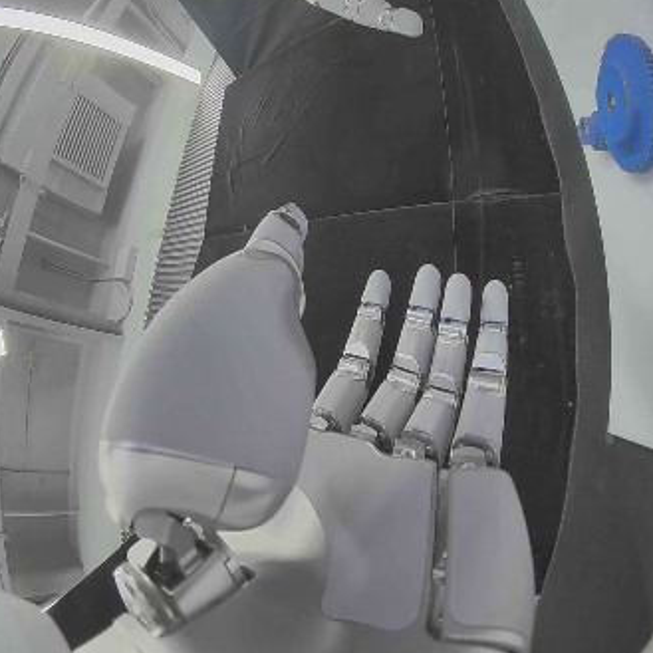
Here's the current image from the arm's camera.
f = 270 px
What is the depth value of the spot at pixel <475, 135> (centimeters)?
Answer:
57.6
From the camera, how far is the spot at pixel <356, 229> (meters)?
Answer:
0.750
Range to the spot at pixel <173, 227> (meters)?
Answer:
1.408
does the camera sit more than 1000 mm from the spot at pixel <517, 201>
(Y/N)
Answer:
N
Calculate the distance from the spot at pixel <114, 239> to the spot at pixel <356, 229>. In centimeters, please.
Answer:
229.2
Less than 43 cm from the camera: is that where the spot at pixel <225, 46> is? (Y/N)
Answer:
N
